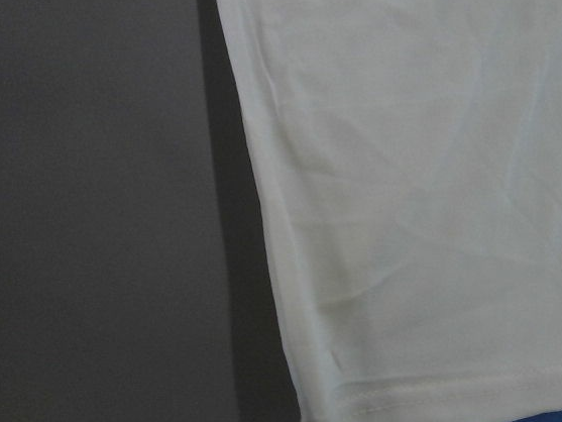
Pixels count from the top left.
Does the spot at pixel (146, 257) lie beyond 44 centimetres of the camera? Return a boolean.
false

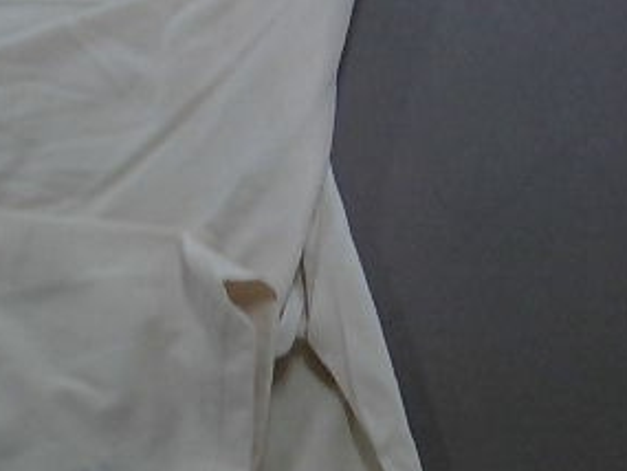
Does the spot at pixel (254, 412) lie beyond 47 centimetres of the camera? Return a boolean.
false

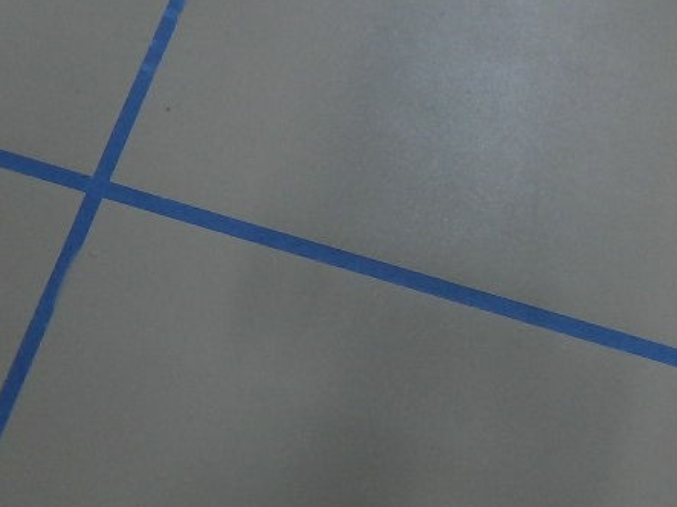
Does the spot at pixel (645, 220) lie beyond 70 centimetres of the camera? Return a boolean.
false

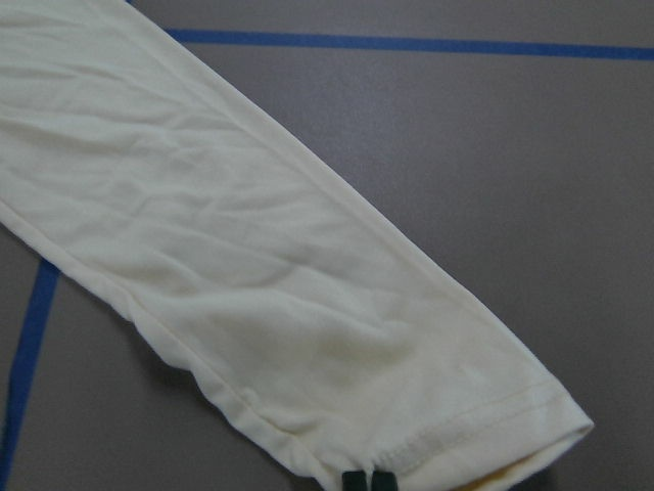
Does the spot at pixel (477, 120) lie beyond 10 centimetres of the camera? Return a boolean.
true

